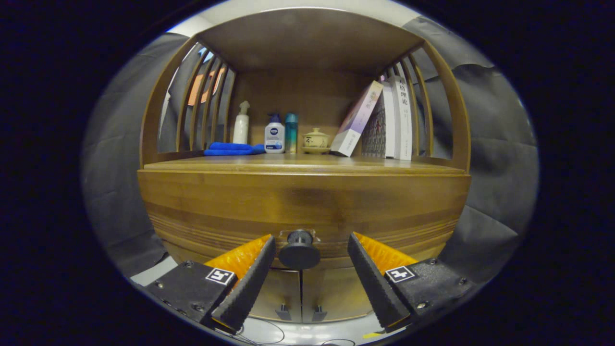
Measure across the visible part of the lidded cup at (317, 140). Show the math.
Real size ≈ 7.4 cm
Endpoints: (303, 140), (329, 140)
Size in pixels = 329 − 303 = 26 px
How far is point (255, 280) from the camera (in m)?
0.08
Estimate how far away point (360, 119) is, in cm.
31.2
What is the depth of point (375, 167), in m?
0.15
